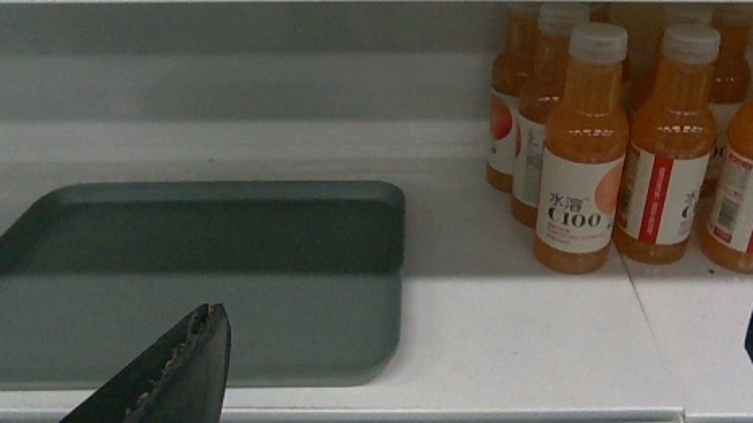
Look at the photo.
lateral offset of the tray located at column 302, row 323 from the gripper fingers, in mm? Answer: left 101mm
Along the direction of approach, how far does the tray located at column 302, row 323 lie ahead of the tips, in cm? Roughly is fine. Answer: about 28cm
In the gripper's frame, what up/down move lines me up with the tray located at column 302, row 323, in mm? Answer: down 259mm
